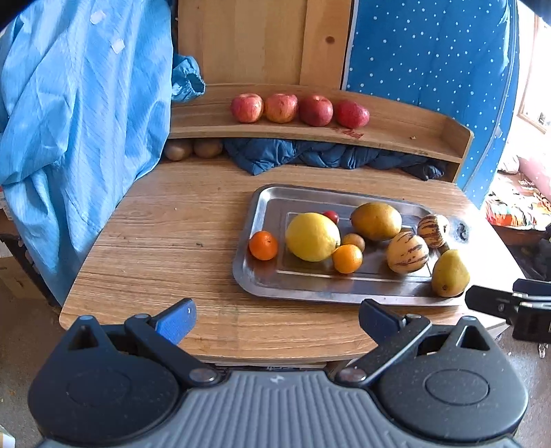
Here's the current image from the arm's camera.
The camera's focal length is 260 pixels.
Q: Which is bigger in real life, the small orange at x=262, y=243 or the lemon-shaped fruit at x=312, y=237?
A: lemon-shaped fruit
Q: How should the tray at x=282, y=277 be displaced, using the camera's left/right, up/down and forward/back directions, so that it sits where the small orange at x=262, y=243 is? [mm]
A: left: 22, up: 39 and back: 1
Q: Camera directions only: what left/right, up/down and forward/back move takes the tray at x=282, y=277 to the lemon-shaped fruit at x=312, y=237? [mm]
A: right: 33, up: 45 and back: 13
